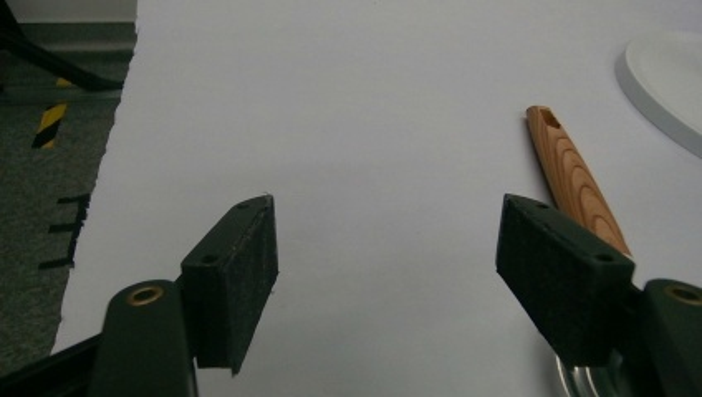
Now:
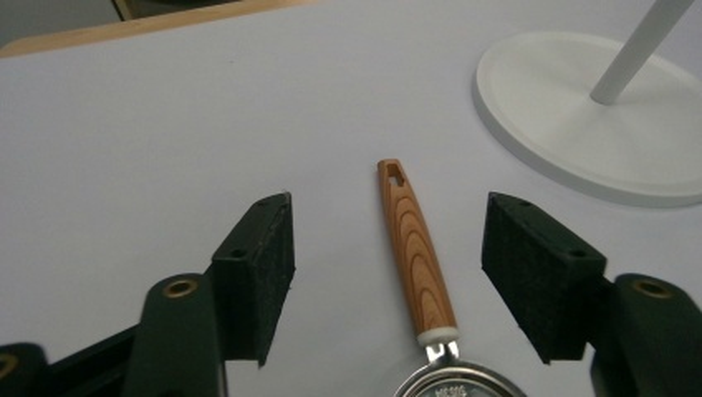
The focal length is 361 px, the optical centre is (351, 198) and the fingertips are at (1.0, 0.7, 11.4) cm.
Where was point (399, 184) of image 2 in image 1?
[556, 127]
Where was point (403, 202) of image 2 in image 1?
[563, 141]
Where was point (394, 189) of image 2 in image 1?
[552, 130]
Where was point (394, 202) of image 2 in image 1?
[553, 141]
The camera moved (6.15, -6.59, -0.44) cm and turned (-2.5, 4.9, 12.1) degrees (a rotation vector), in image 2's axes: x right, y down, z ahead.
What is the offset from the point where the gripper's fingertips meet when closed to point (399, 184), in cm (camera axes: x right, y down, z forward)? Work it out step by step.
Same point in image 1: (556, 127)
Lens distortion: small
Corrected for the turn = (556, 127) rotated by (2.5, -4.9, -12.1) degrees = (499, 77)
Disparity in y = 77 - 184 = -107 px
Pixels from centre = 77 - 198 = -121 px
Depth = (focal length · move down - pixels from centre · move ahead) / disparity = (361 · (-6.59) - (-121) · (-0.44)) / (-107) = (-2378.99 - 53.24) / (-107) = -2432.23 / (-107) = 22.7 cm
Right of the camera = (x - centre x) · depth / focal length = (399 - 351) · 22.7 / 361 = 3.0 cm
Down from the camera = (y - centre y) · depth / focal length = (184 - 198) · 22.7 / 361 = -0.9 cm
Offset = (right, down, depth) - fingertips = (3.0, -0.9, 22.7) - (1.0, 0.7, 11.4) = (2.0, -1.6, 11.3) cm
Would closing now pinch that exact spot? no
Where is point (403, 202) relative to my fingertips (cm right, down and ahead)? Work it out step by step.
Same point in image 1: (563, 141)
Lens distortion: small
Corrected for the turn = (563, 141) rotated by (2.5, -4.9, -12.1) degrees = (508, 89)
Disparity in y = 89 - 202 = -113 px
Pixels from centre = 89 - 198 = -109 px
Depth = (focal length · move down - pixels from centre · move ahead) / disparity = (361 · (-6.59) - (-109) · (-0.44)) / (-113) = (-2378.99 - 47.96) / (-113) = -2426.95 / (-113) = 21.5 cm
Right of the camera = (x - centre x) · depth / focal length = (403 - 351) · 21.5 / 361 = 3.1 cm
Down from the camera = (y - centre y) · depth / focal length = (202 - 198) · 21.5 / 361 = 0.2 cm
Offset = (right, down, depth) - fingertips = (3.1, 0.2, 21.5) - (1.0, 0.7, 11.4) = (2.1, -0.5, 10.1) cm
Would closing now pinch that exact spot? no
